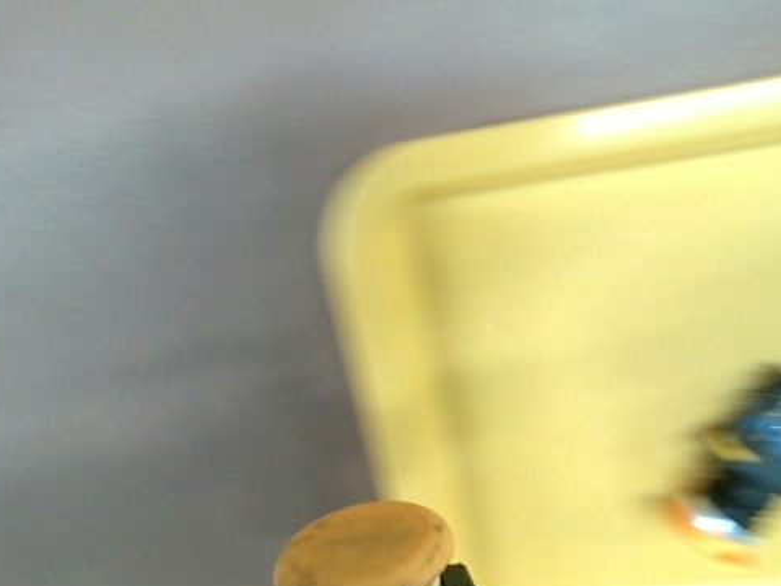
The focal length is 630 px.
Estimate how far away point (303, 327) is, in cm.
26.0
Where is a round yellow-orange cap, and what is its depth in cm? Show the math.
Location: (365, 560)
Endpoints: (275, 564), (446, 564)
Size in pixels = 446 - 275 = 171 px
Actual size ≈ 3.6 cm
Depth = focal length * actual size / size in pixels = 630 * 3.6 / 171 = 13.3 cm
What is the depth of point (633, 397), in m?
0.26
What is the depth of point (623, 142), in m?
0.20
